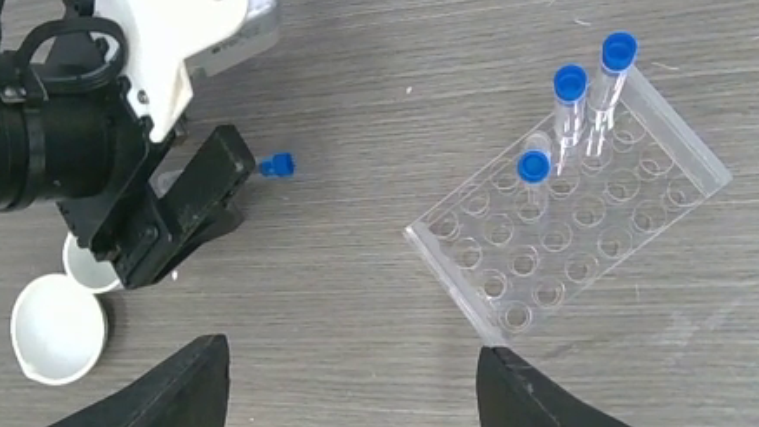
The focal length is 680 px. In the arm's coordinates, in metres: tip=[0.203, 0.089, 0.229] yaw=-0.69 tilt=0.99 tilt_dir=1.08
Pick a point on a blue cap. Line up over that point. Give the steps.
Blue cap: at (620, 47)
Spot straight below the gripper: (474, 346)
Error right in the image ≈ 0.069 m
Error up in the image ≈ 0.116 m
Image right, in the arm's axes = (cos(yaw), sin(yaw)) = (cos(-0.69), sin(-0.69)) = (0.771, -0.637)
Image up, in the arm's axes = (-sin(yaw), cos(yaw)) = (0.637, 0.771)
Move = error right × image right + error up × image up = 0.069 × (0.771, -0.637) + 0.116 × (0.637, 0.771) = (0.127, 0.045) m
New position = tip + move = (0.203, 0.089) + (0.127, 0.045) = (0.330, 0.134) m
Length of the move = √(0.127² + 0.045²) = 0.135 m
Already lined up (within 0.02 m)? 0.135 ≥ 0.02, so no
